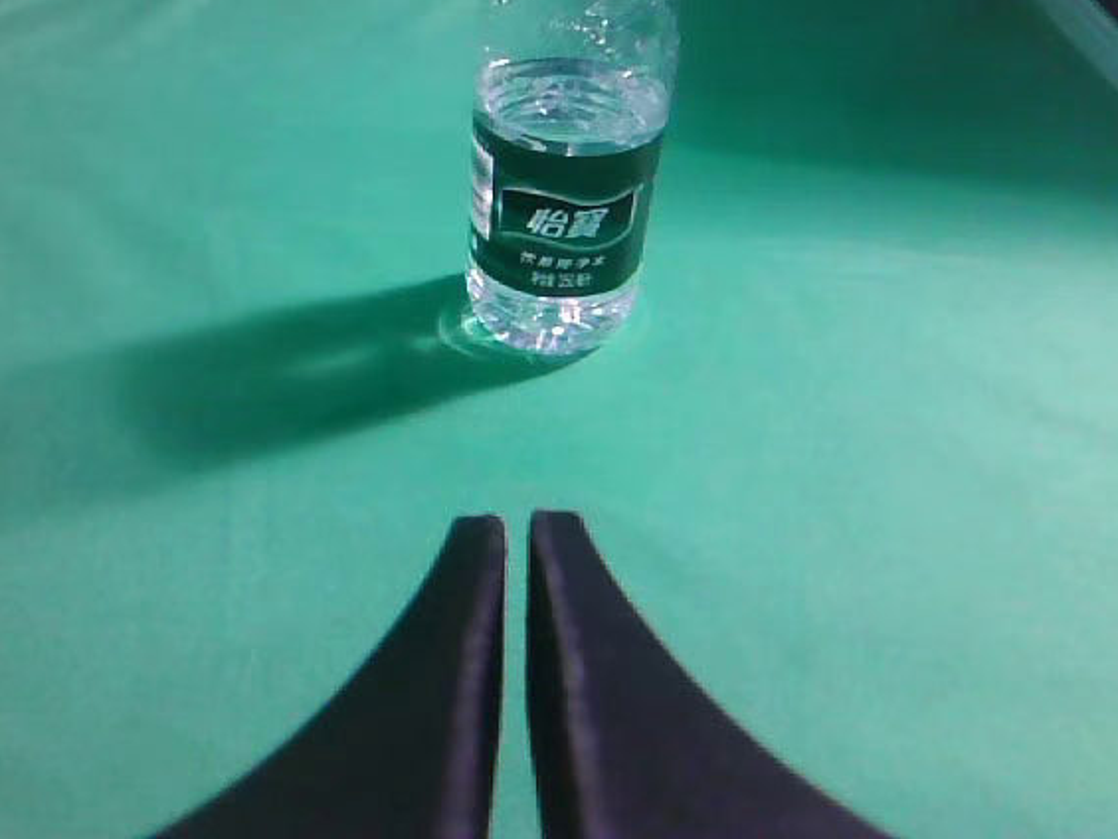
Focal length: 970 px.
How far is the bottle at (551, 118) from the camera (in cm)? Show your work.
True span ≈ 5.5 cm
Opposite edges: (476, 112), (663, 127)
Apparent span = sqrt((663 - 476)^2 + (127 - 112)^2) = 188 px
Depth = focal length * true span / apparent span = 970 * 5.5 / 188 = 28.4 cm
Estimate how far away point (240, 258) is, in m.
0.371
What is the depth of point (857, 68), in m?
0.530
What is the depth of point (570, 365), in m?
0.333
